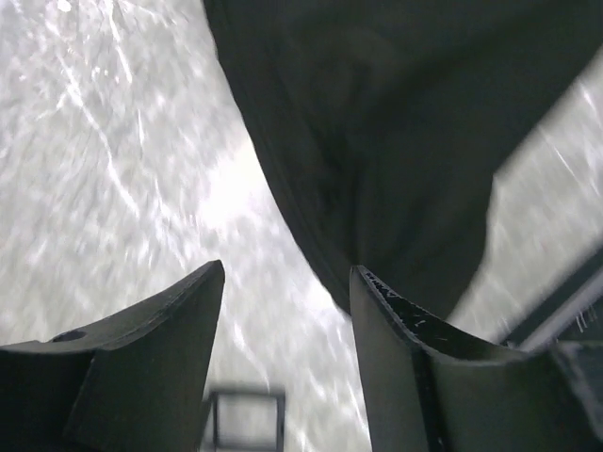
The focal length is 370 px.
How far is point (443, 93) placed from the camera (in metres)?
0.264

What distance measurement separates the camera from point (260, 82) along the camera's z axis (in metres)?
0.273

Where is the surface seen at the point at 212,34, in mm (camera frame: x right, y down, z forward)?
(-64, -141, 266)

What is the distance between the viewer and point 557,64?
25.1cm

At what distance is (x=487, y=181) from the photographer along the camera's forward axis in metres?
0.279

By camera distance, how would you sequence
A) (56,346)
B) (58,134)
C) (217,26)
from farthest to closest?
(58,134), (217,26), (56,346)

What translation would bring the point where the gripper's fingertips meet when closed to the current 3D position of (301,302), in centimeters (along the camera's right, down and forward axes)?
(0.7, 4.6, 16.6)

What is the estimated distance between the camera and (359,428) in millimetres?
345

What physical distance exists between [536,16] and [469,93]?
6.0cm

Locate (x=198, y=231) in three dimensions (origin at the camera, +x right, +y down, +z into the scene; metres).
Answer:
(-0.084, 0.002, 0.304)

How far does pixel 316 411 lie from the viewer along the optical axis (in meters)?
0.342

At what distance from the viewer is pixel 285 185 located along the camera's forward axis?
0.955ft

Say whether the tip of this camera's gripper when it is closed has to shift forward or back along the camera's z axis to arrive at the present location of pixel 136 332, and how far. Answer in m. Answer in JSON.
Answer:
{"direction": "back", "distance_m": 0.072}

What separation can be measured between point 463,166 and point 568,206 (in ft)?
0.303

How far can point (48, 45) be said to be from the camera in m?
0.273

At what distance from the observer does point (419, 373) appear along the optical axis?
6.2 centimetres

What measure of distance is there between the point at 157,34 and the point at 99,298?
22.4 cm

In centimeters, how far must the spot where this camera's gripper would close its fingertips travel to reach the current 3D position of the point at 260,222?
15.4

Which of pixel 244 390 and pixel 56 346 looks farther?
pixel 244 390

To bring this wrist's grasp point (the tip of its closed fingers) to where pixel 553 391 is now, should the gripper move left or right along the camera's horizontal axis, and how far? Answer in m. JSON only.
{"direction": "right", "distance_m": 0.030}

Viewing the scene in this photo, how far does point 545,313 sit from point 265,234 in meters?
0.246

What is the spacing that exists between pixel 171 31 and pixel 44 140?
135 mm

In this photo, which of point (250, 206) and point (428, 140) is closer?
point (428, 140)

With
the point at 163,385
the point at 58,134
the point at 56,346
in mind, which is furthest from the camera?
the point at 58,134

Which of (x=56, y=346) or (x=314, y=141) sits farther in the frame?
(x=314, y=141)

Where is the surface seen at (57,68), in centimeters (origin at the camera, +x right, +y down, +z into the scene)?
(-18.4, -12.2, 27.7)
